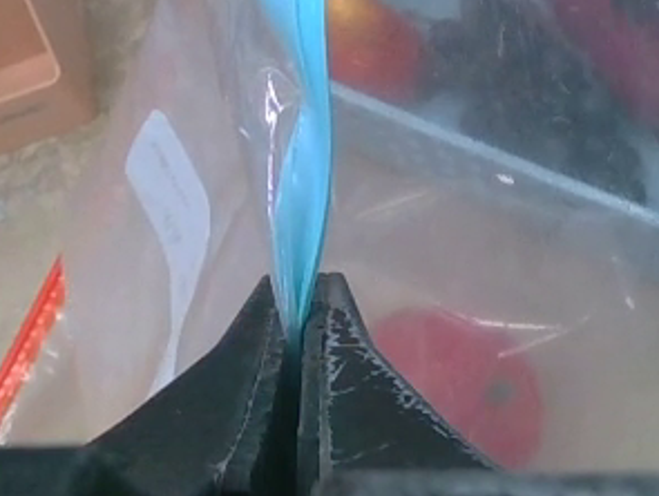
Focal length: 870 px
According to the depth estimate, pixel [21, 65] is 20.4 in from the camera.
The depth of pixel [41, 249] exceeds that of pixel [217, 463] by 15.5 in.
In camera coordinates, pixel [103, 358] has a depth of 16.3 in.
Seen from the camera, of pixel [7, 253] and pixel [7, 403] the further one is pixel [7, 253].
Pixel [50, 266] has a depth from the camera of 18.2 in.
